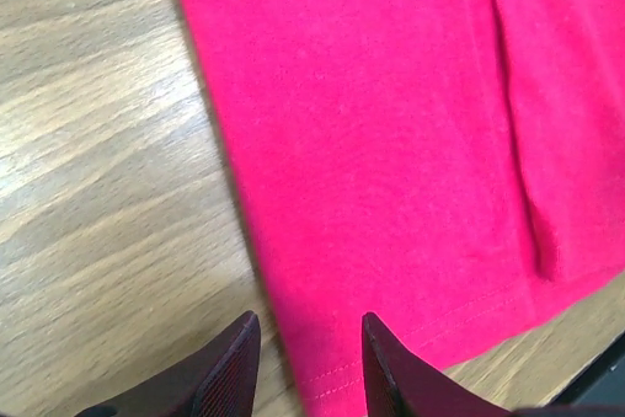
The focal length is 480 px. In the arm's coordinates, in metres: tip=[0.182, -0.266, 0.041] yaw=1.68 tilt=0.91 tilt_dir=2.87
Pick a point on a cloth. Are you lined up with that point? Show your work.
Cloth: at (445, 131)
Spot straight below the gripper: (282, 313)
Offset right in the picture ≈ 0.071 m
Offset up in the picture ≈ 0.070 m
Picture right, in the arm's axes = (cos(yaw), sin(yaw)) = (cos(1.68), sin(1.68)) = (-0.109, 0.994)
Picture up, in the arm's axes = (-sin(yaw), cos(yaw)) = (-0.994, -0.109)
Move = offset right * picture right + offset up * picture up = 0.071 * (-0.109, 0.994) + 0.070 * (-0.994, -0.109) = (-0.077, 0.063) m
New position = tip + move = (0.182, -0.266) + (-0.077, 0.063) = (0.105, -0.203) m
Length of the move = sqrt((-0.077)^2 + 0.063^2) = 0.099 m
Lined up (within 0.02 m)? 0.099 >= 0.02, so no
